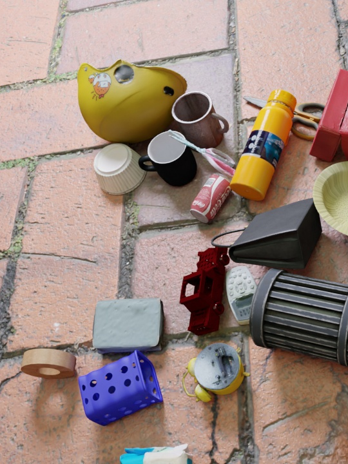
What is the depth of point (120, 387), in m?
0.99
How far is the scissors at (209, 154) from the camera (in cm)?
123.2
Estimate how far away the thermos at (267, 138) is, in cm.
123.6
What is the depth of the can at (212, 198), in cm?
122.0
